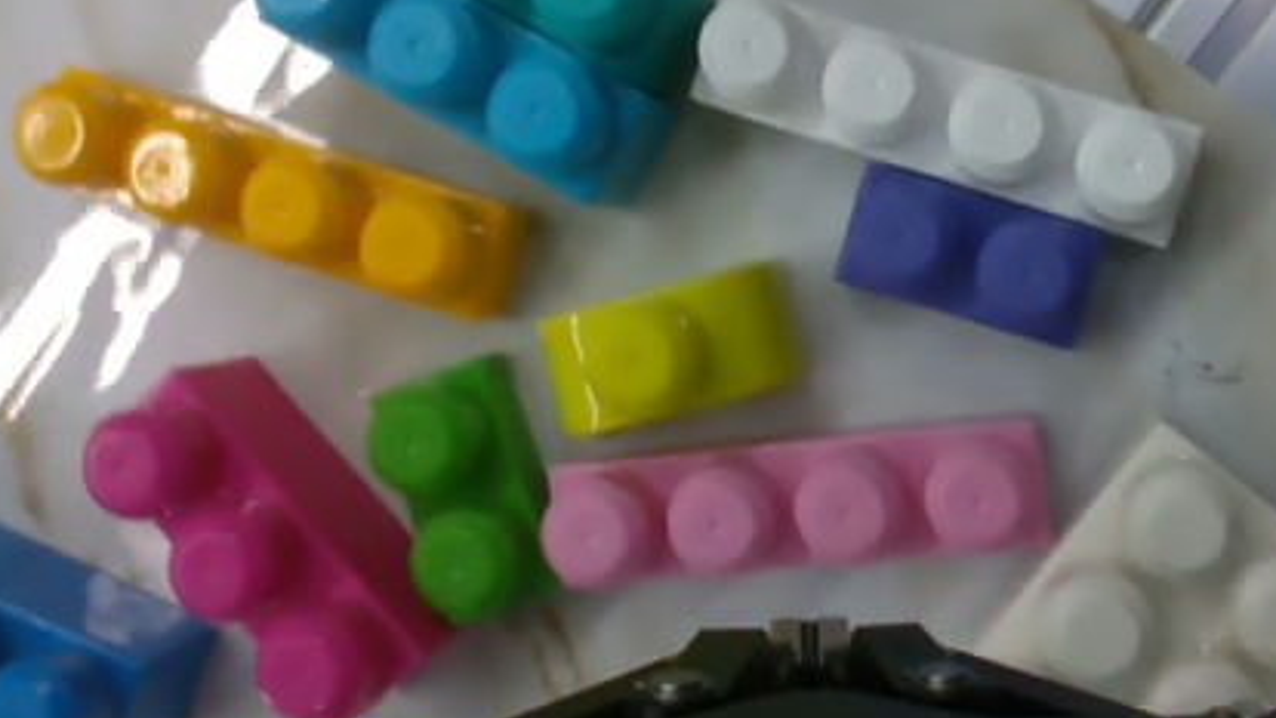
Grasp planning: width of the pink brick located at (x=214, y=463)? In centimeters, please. 5.5cm
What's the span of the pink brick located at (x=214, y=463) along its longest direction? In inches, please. 3.6in
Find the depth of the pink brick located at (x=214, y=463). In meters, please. 0.343m
